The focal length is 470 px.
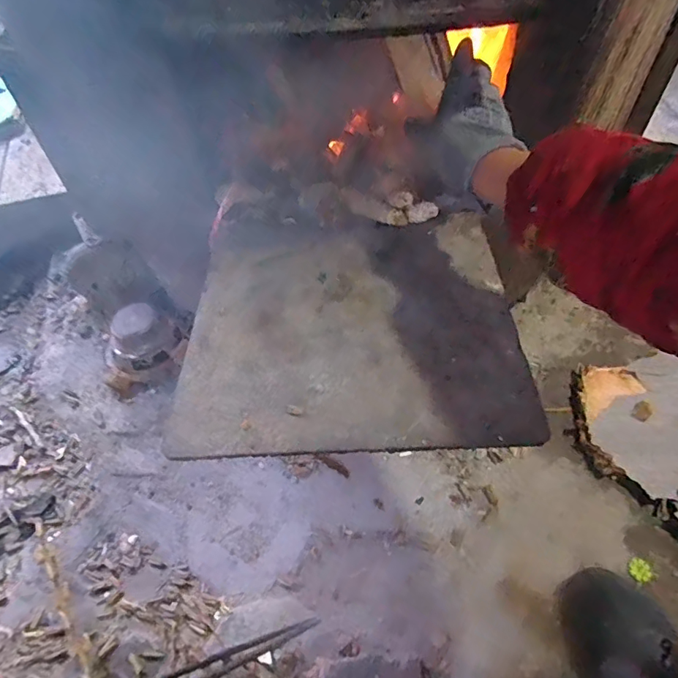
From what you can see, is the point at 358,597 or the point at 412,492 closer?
the point at 358,597

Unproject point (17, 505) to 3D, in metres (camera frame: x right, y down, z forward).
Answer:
(-0.516, 0.267, 0.767)

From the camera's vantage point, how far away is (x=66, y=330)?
3.054 ft

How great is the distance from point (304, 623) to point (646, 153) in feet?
2.193

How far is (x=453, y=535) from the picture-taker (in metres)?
0.704

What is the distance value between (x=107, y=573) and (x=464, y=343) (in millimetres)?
624

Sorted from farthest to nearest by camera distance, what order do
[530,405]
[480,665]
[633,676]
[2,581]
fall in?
[2,581]
[480,665]
[530,405]
[633,676]

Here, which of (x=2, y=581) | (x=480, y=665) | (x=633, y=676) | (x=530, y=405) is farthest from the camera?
(x=2, y=581)

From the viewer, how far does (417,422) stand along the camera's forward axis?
422 mm

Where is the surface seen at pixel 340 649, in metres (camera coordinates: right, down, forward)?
(0.002, 0.417, 0.630)

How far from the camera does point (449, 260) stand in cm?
56.2

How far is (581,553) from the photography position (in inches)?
26.83

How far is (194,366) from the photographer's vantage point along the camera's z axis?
478 mm

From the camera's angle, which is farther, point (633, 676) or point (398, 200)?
point (398, 200)

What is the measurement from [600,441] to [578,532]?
14.5cm

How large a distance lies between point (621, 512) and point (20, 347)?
43.46 inches

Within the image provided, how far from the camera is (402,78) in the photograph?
0.521m

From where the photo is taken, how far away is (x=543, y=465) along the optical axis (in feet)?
2.447

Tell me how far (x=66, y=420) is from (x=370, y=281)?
2.067ft

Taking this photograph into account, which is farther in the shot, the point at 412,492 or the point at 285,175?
the point at 412,492

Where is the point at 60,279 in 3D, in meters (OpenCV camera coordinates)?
(-0.585, -0.124, 1.005)

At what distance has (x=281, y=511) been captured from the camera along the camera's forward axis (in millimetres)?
737

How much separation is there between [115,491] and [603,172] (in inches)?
31.42
